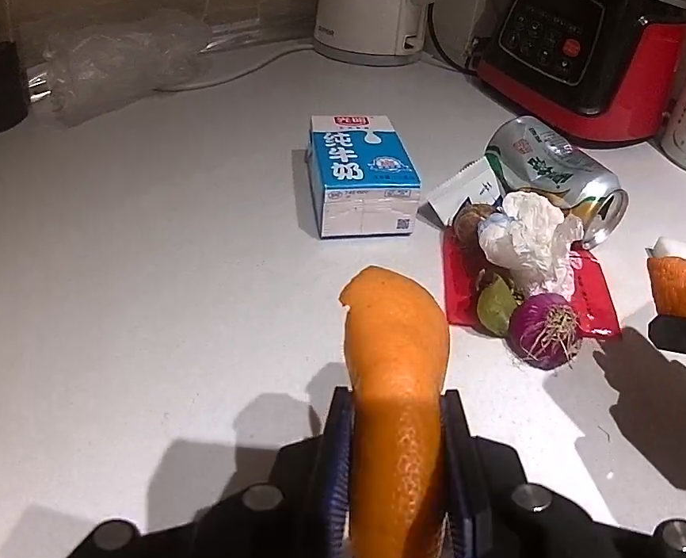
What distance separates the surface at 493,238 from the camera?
approx. 0.278m
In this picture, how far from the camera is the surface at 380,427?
approx. 0.108m
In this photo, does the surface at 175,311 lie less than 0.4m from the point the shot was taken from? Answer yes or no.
yes
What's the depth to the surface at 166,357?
approx. 0.251m
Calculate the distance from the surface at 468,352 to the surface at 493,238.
approx. 0.069m
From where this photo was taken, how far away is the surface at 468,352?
approx. 0.266m
